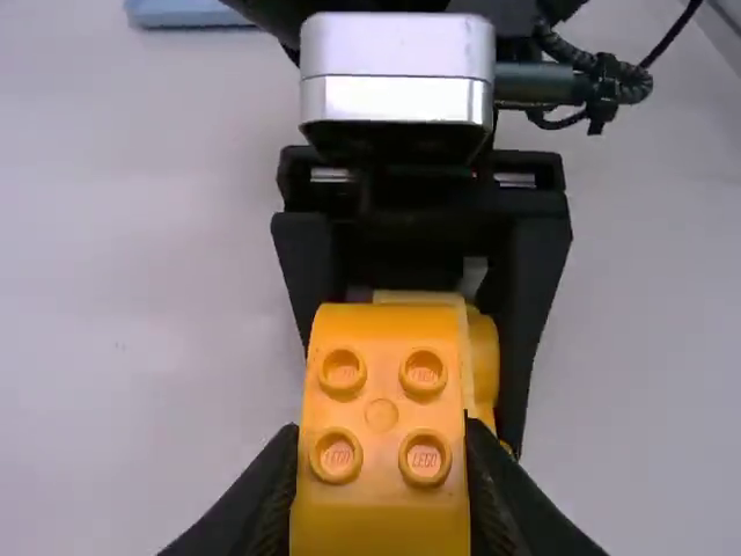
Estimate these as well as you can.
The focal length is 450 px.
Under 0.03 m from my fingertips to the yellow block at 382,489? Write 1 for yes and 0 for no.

1

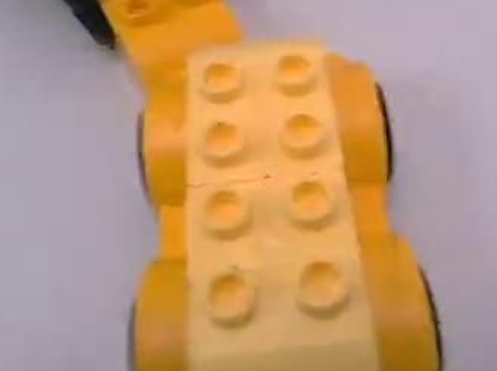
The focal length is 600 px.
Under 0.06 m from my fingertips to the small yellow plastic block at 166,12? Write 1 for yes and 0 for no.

0

